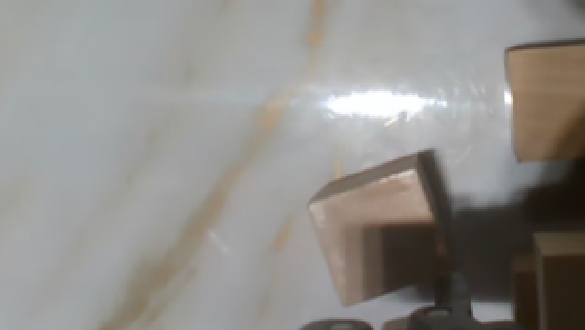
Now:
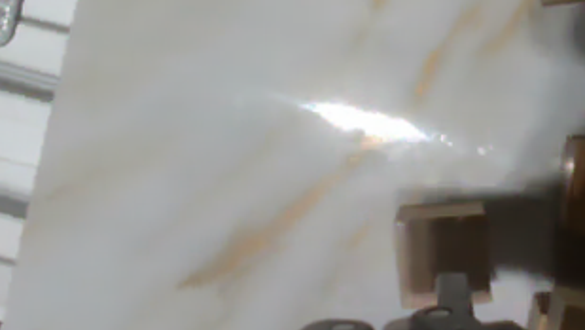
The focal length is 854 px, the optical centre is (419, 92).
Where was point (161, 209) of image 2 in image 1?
[45, 257]
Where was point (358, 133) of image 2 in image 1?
[255, 109]
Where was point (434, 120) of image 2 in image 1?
[340, 70]
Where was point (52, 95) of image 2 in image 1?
out of view
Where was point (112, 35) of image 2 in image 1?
out of view
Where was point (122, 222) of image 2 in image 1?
[3, 285]
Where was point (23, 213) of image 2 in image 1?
out of view
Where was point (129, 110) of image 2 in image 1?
out of view
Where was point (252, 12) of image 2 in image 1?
out of view
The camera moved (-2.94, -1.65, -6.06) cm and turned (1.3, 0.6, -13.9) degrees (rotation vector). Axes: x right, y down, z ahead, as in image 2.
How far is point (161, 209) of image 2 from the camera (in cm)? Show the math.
In image 1: (45, 257)
Lens distortion: small
Corrected for the turn = (45, 257) rotated by (-1.3, -0.6, 13.9) degrees = (2, 181)
Parallax in x = 2 - 161 = -159 px
Pixels from centre = 2 - 419 = -417 px
Depth = (focal length · move right - pixels from centre · move ahead) / parallax = (854 · (-2.94) - (-417) · (-6.06)) / (-159) = (-2510.76 - 2527.02) / (-159) = -5037.78 / (-159) = 31.7 cm
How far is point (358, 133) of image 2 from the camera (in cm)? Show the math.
In image 1: (255, 109)
Lens distortion: small
Corrected for the turn = (255, 109) rotated by (-1.3, -0.6, 13.9) degrees = (244, 87)
Parallax in x = 244 - 358 = -114 px
Pixels from centre = 244 - 419 = -175 px
Depth = (focal length · move right - pixels from centre · move ahead) / parallax = (854 · (-2.94) - (-175) · (-6.06)) / (-114) = (-2510.76 - 1060.5) / (-114) = -3571.26 / (-114) = 31.3 cm
